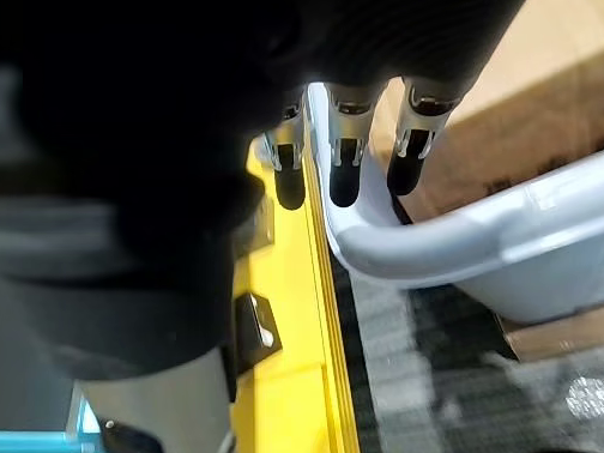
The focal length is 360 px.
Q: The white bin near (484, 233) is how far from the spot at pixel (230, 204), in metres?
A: ~0.146 m
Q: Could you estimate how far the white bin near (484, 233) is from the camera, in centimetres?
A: ~16.9 cm
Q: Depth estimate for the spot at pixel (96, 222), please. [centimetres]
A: ~5.3 cm
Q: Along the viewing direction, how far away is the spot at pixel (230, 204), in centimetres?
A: ~6.2 cm
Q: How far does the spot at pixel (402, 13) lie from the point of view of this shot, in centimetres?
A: ~5.7 cm
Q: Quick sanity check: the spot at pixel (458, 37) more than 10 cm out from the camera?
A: no
